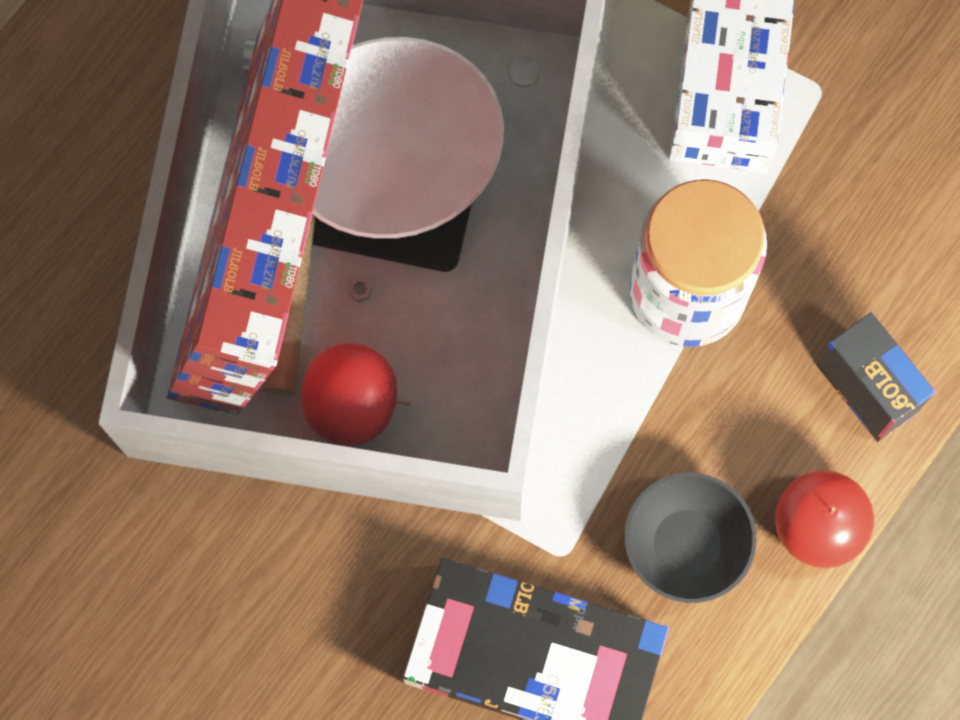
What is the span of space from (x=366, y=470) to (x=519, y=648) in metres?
0.173

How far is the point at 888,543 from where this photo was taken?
248.5 centimetres

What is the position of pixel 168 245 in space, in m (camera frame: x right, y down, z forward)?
(-0.230, -0.084, 1.577)

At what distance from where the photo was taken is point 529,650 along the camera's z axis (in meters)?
1.534

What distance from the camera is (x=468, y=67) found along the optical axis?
1.626 metres

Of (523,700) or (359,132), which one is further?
(359,132)

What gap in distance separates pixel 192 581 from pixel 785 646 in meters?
0.441

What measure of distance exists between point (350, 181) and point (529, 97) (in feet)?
0.521

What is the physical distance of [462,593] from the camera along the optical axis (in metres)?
1.544

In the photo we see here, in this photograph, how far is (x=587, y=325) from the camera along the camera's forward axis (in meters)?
1.633

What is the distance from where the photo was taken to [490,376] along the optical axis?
1621 mm

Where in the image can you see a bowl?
(408,139)

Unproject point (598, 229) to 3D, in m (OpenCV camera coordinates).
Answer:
(0.091, -0.101, 1.651)

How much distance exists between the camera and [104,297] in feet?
5.387

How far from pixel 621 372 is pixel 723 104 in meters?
0.216

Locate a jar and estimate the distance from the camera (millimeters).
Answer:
(697, 262), 1487 millimeters

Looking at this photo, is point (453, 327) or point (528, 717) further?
point (453, 327)

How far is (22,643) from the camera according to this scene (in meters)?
1.579

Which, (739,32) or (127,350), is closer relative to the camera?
(127,350)
